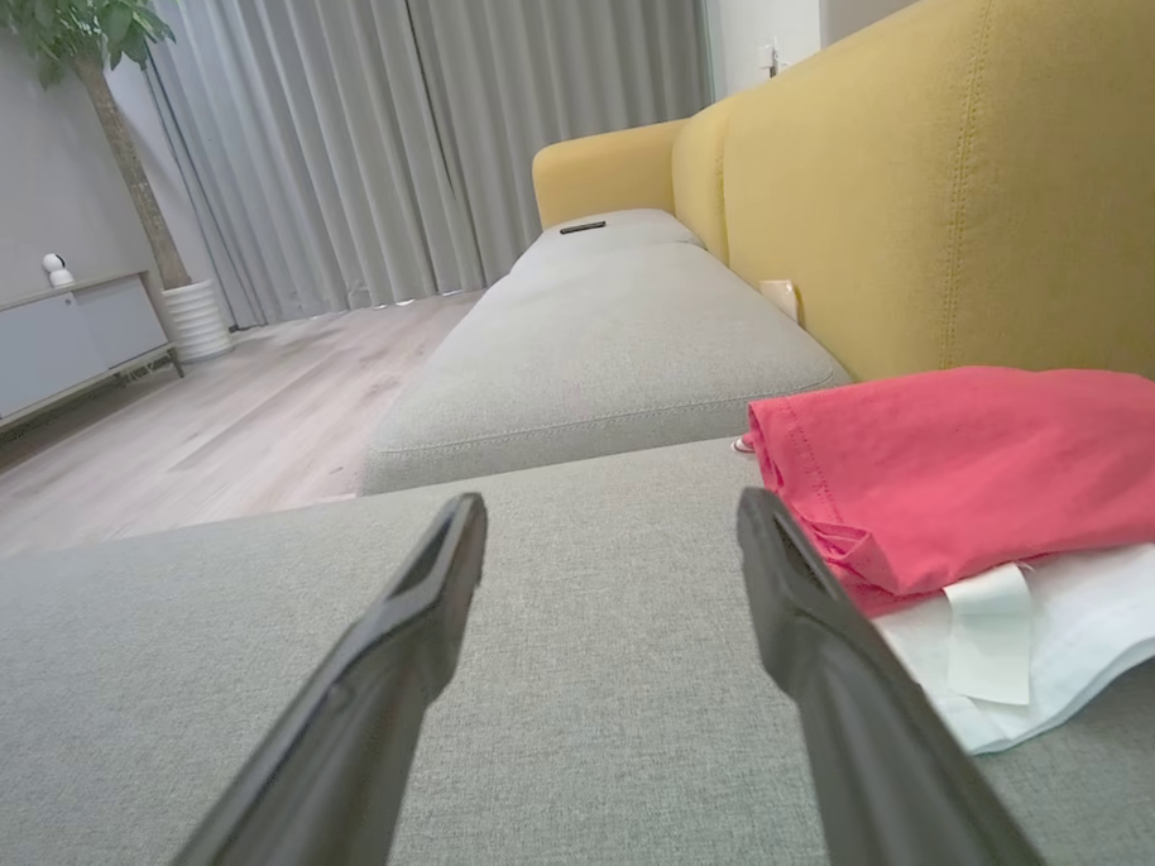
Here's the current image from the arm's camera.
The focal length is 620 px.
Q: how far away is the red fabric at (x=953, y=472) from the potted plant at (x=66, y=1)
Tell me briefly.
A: approx 145.9 inches
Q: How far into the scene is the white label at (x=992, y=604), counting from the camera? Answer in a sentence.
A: The camera is 8.5 inches from the white label at (x=992, y=604).
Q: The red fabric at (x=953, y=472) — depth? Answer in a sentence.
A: It's roughly 10.2 inches from the lens.
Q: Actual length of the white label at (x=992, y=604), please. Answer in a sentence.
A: It measures roughly 1.7 inches.
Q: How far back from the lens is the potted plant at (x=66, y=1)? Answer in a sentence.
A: That's 95.0 inches.
